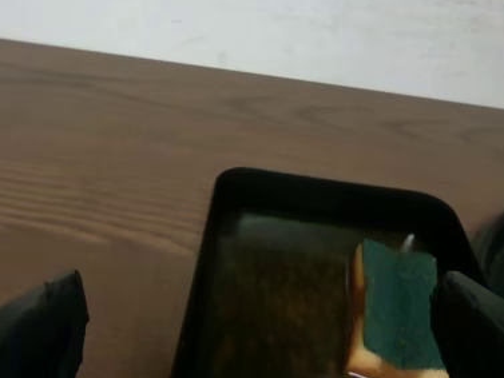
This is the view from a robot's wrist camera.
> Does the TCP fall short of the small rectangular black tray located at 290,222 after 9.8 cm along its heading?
Yes
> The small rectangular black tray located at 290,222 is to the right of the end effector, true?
Yes
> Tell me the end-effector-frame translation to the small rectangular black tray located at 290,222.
2.5 cm right / 14.3 cm down / 21.8 cm forward
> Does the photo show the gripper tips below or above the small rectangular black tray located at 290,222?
Below
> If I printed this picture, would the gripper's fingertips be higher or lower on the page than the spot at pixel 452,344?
Higher
